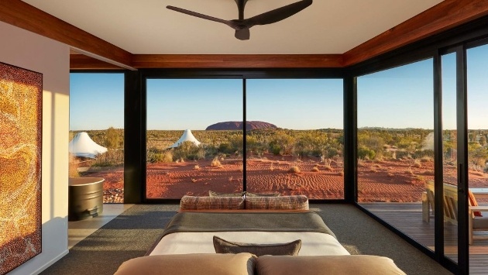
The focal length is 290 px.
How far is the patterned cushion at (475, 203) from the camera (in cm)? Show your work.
Edges: (469, 190), (478, 216)
True size ≈ 27.4 cm
Size in the image = √((478 - 469)² + (216 - 190)²) = 28 px
Depth = focal length · true size / size in the image = 290 · 27.4 / 28 = 283.8 cm
